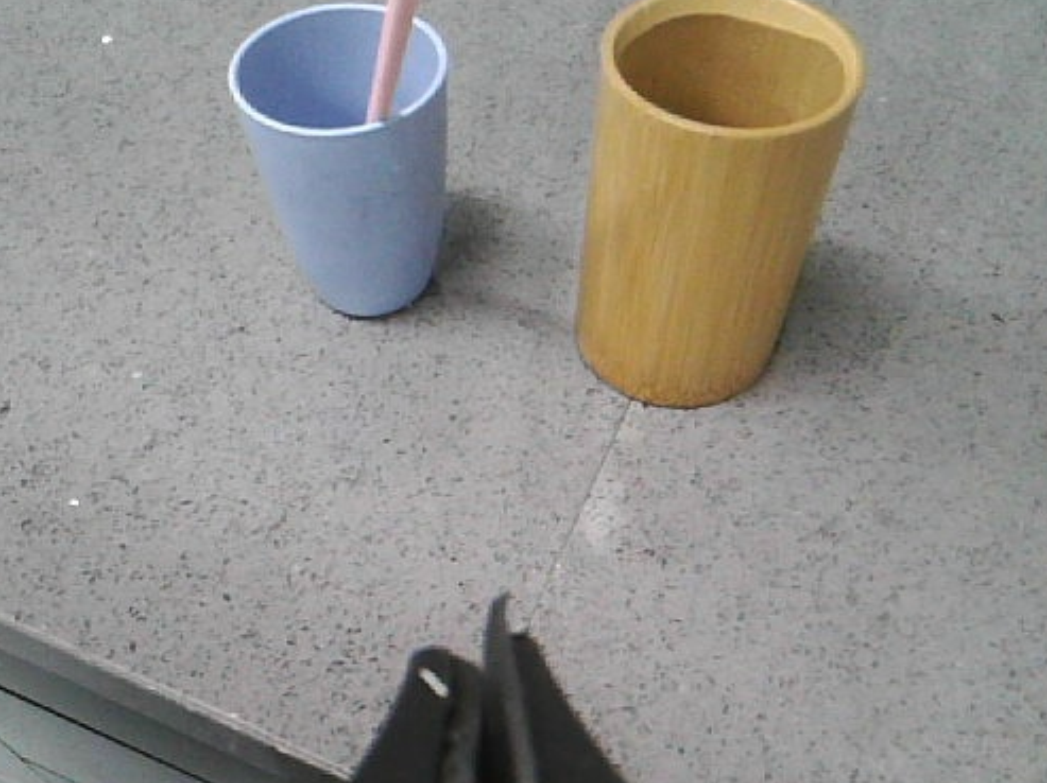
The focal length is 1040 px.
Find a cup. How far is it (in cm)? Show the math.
Location: (353, 185)
Edges: (338, 5), (338, 310)
Size in pixels = 310 − 5 = 305 px
Physical size ≈ 11.8 cm
Distance = focal length × physical size / size in pixels = 1040 × 11.8 / 305 = 40.2 cm
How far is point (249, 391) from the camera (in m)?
0.427
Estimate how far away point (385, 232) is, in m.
0.397
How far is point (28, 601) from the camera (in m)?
0.373
